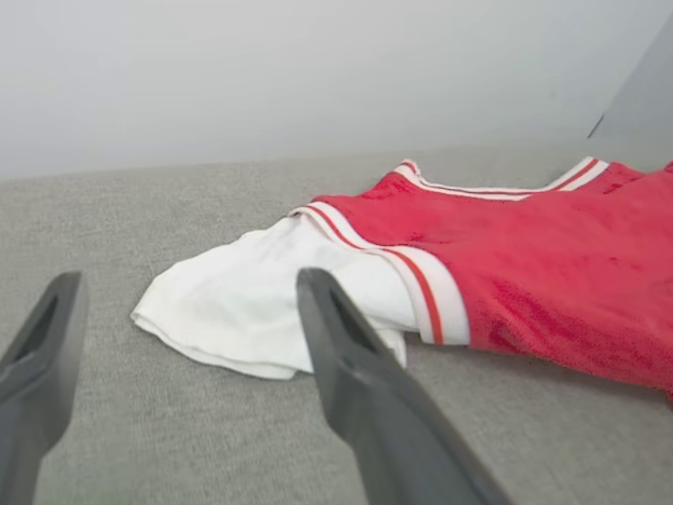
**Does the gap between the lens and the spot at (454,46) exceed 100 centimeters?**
No

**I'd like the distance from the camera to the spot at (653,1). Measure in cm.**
Approximately 61.3 centimeters

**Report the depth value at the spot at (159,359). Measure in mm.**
Approximately 224 millimeters

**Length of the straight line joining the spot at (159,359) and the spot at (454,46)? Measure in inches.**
Approximately 16.9 inches

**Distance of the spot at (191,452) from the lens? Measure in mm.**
Approximately 201 millimeters

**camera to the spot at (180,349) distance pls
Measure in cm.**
Approximately 22.9 centimeters

